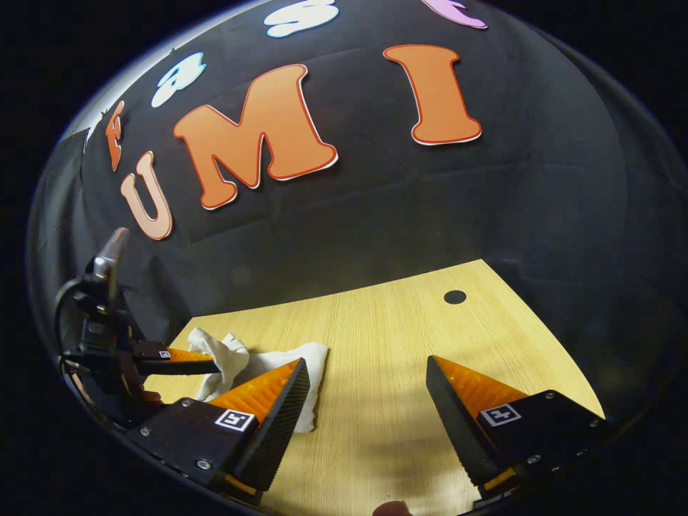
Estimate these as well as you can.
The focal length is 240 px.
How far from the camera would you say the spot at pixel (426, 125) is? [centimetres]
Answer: 34
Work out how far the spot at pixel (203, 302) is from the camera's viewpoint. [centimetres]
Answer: 73
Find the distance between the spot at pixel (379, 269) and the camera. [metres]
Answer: 0.58
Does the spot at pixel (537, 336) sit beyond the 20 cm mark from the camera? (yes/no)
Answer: Yes.
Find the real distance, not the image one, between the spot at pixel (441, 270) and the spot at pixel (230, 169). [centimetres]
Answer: 60
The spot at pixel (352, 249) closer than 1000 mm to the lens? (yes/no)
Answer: Yes.
